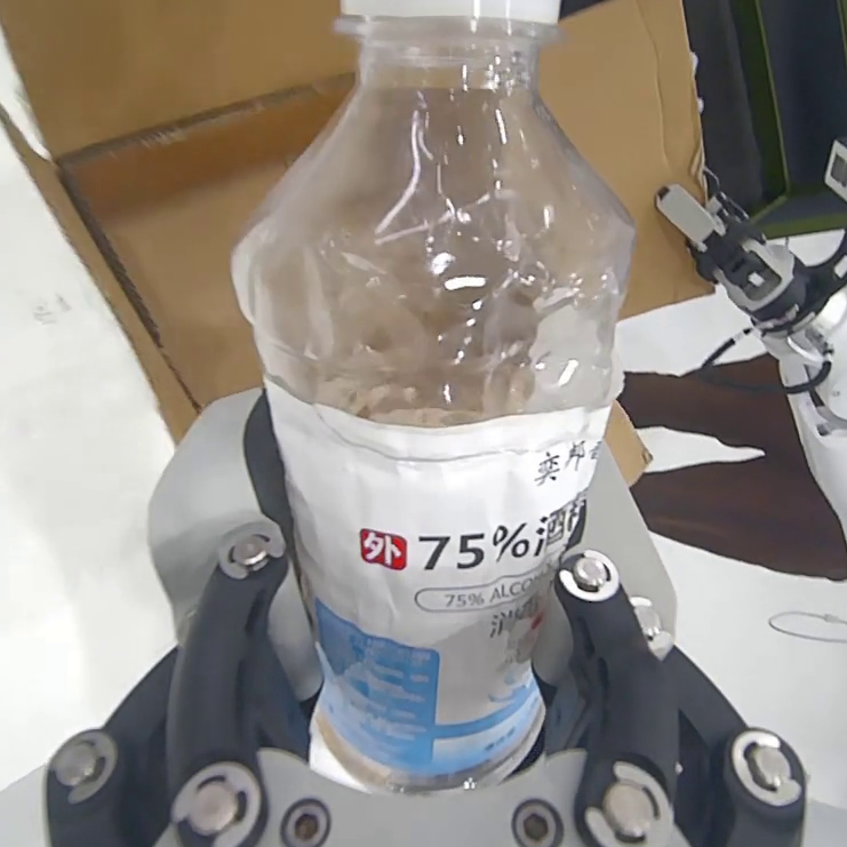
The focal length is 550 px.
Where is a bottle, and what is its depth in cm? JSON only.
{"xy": [430, 279], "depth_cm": 7.2}
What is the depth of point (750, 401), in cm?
91.5
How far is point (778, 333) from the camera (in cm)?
45.2
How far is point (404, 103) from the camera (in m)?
0.074
